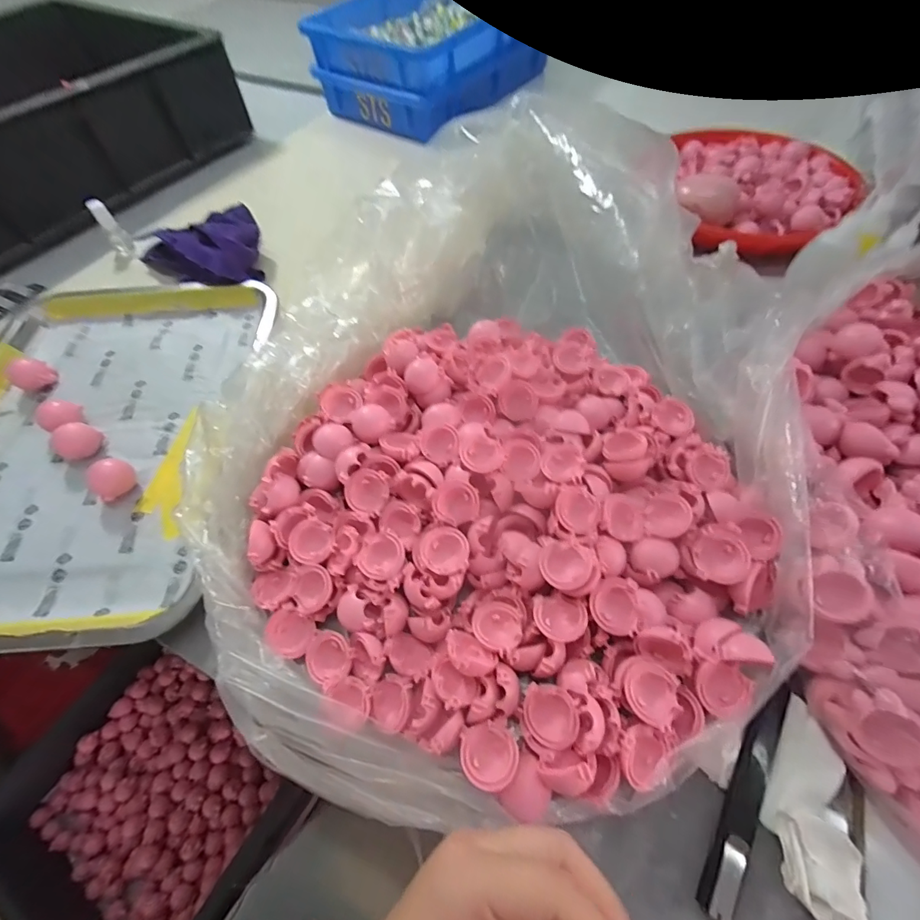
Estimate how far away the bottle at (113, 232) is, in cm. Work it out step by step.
Edges: (93, 198), (131, 258)
Real span ≈ 8.3 cm
Apparent span = √((131 - 93)² + (258 - 198)²) = 71 px
Focal length ≈ 440 px
Distance = focal length · real span / apparent span = 440 · 8.3 / 71 = 51.4 cm
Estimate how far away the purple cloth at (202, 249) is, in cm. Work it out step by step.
Edges: (141, 258), (260, 241)
Real span ≈ 13.1 cm
Apparent span = √((260 - 141)² + (258 - 241)²) = 120 px
Distance = focal length · real span / apparent span = 440 · 13.1 / 120 = 48.0 cm
